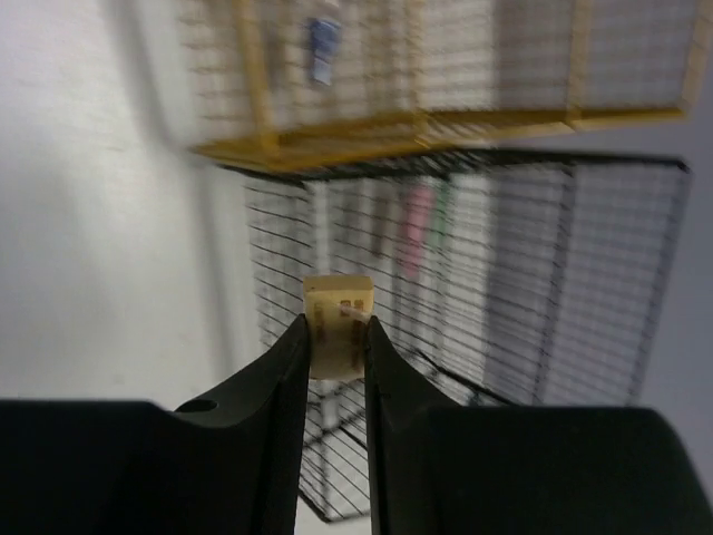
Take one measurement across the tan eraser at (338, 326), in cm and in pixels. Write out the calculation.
True size: about 3.6 cm
Edges: (338, 274), (338, 381)
Apparent size = 381 - 274 = 107 px
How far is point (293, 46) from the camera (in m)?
0.322
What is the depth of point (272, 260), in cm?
36.5
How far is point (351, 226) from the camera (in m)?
0.405
